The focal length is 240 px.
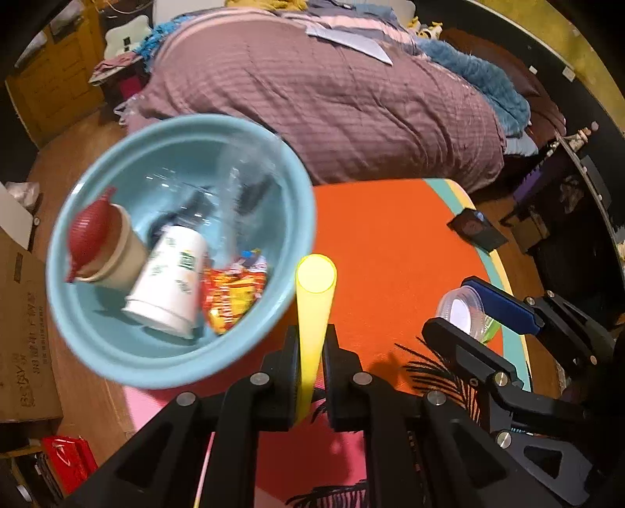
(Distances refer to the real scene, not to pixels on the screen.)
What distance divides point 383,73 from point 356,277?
52.1cm

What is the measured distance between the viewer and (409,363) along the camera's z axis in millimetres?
245

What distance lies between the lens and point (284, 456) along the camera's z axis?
19.2 centimetres

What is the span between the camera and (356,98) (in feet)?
1.38

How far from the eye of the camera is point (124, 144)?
0.18 metres

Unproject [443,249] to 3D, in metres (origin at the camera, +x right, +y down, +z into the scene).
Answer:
(0.196, -0.030, 0.308)

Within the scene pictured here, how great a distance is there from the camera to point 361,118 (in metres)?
0.44

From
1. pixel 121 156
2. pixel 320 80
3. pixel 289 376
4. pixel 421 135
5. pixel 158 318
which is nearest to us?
pixel 289 376

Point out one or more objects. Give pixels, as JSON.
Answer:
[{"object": "blue basin", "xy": [97, 344]}, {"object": "yellow box", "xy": [314, 296]}]

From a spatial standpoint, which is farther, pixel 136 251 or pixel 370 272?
pixel 370 272

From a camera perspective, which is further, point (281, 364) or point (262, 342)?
point (262, 342)

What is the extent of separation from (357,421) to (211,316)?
153 mm

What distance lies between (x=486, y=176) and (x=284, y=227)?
3.247ft

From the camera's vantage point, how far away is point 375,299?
266 millimetres

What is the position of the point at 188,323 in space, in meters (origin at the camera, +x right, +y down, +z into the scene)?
(-0.101, 0.045, 0.182)

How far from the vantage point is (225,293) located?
177mm

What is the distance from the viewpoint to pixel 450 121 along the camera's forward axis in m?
0.51

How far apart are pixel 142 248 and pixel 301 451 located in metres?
0.26
